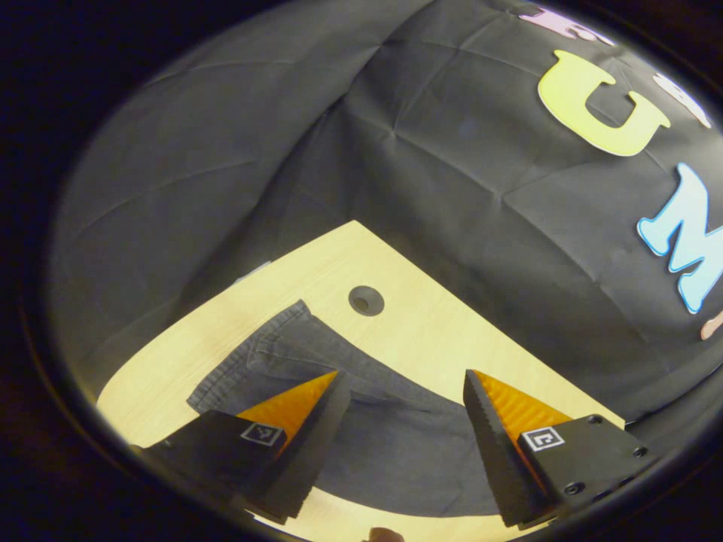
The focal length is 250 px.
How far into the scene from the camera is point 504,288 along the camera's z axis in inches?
22.29

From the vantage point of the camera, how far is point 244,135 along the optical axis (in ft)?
1.94

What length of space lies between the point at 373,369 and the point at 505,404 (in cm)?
27.4

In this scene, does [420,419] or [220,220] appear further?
[220,220]

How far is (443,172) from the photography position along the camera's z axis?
1.902 ft

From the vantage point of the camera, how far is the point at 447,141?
1.758 feet

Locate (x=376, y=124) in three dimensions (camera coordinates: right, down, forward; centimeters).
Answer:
(2.3, -55.2, 66.6)

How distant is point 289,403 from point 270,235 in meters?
1.29

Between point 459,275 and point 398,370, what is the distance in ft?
1.36

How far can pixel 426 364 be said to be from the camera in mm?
364

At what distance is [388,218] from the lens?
2.508 ft

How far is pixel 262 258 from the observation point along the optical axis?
136.2cm

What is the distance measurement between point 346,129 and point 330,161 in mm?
159

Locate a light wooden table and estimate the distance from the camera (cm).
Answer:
(447, 339), 41.2 cm

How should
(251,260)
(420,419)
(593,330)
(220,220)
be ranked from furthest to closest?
(251,260) > (220,220) > (593,330) > (420,419)

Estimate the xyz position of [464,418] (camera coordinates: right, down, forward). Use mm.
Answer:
(150, 272, 291)

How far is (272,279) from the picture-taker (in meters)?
0.39

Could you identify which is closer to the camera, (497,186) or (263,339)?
(263,339)
